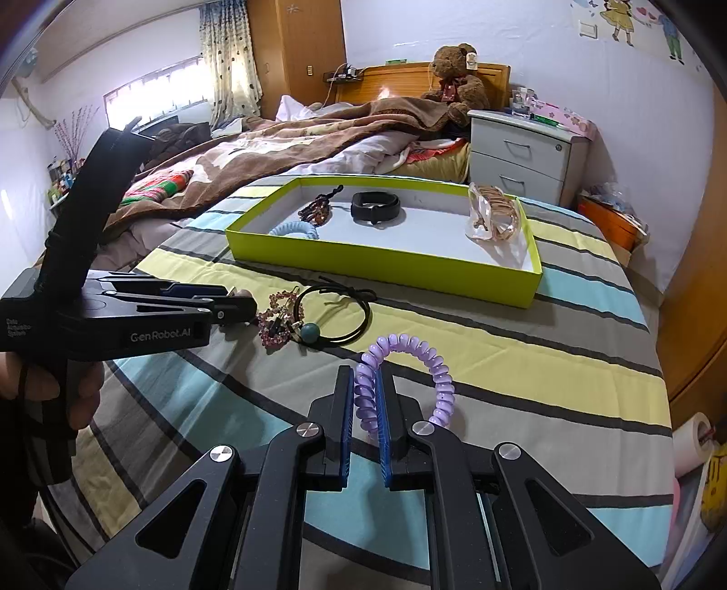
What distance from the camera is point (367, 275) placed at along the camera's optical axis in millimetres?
218

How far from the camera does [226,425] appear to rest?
0.138 meters

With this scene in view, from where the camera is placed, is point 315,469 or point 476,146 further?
point 476,146

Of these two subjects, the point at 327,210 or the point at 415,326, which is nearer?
the point at 415,326

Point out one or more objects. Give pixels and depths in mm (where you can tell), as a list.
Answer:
- tray [386, 268]: 205 mm
- brown blanket [273, 141]
- nightstand [523, 154]: 731 mm
- purple spiral hair tie [409, 363]

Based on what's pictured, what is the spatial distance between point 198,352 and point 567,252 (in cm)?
35.5

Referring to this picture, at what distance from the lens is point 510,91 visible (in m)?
0.886

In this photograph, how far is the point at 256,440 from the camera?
0.433ft

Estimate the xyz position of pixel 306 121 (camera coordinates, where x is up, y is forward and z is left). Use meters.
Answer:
(0.962, 1.222, 0.285)

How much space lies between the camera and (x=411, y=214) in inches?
11.58

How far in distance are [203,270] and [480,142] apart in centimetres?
100.1

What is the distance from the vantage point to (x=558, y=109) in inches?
28.08

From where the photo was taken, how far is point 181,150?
1675mm

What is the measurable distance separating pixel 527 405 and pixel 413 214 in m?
0.228

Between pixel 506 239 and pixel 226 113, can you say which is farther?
pixel 226 113

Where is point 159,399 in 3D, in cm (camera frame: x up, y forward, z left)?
(-6.5, 14.8, 14.0)

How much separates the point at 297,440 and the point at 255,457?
0.014 meters

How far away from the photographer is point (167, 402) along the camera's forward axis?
0.483ft
